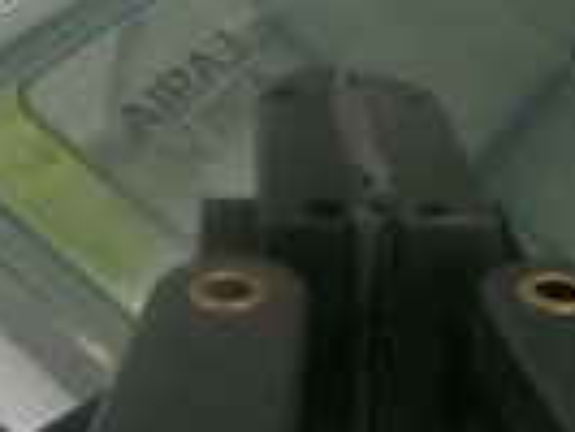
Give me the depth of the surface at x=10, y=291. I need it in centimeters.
15 centimeters
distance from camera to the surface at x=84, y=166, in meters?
0.14 meters
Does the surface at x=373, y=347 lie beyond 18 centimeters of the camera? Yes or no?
no
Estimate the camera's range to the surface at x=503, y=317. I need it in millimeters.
77 millimeters
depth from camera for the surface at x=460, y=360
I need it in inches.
3 inches
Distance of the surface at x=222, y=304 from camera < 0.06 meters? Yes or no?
no
